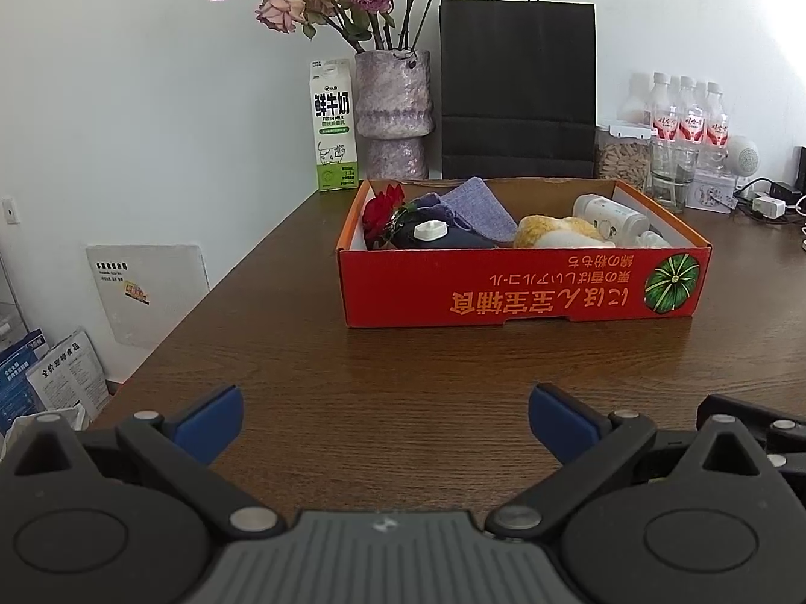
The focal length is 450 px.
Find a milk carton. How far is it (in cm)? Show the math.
Pixel: (334, 127)
Endpoints: (313, 127), (353, 124)
Span in pixels = sqrt((353 - 313)^2 + (127 - 124)^2) = 40 px
Actual span: about 7.0 cm
Depth = focal length * actual span / span in pixels = 450 * 7.0 / 40 = 78.8 cm
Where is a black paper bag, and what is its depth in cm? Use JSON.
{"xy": [518, 91], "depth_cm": 65.8}
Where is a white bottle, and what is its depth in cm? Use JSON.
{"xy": [608, 218], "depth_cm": 43.2}
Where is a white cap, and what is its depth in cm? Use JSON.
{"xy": [430, 233], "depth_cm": 37.8}
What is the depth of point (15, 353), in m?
1.11
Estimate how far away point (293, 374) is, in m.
0.33
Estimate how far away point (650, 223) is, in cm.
43.5
